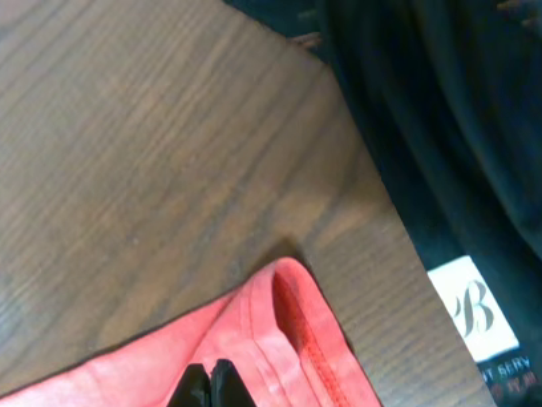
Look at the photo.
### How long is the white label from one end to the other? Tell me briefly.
3.8 cm or so.

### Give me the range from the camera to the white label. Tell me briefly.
Around 16.1 cm.

